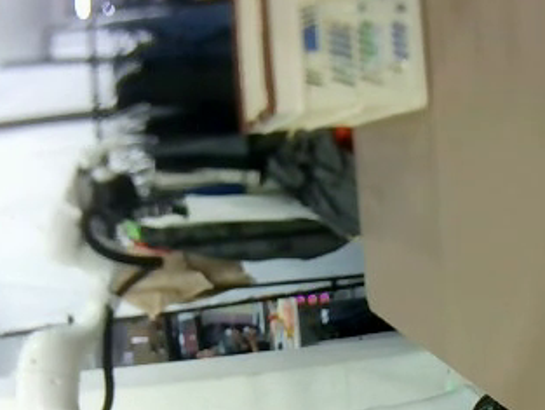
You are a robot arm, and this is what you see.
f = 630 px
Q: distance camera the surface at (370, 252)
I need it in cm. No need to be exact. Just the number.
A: 109
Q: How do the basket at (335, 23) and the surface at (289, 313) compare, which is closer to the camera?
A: basket at (335, 23)
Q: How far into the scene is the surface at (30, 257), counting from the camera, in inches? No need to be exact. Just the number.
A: 90
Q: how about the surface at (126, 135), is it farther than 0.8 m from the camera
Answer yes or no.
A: Yes.
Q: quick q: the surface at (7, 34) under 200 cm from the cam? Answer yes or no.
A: No.
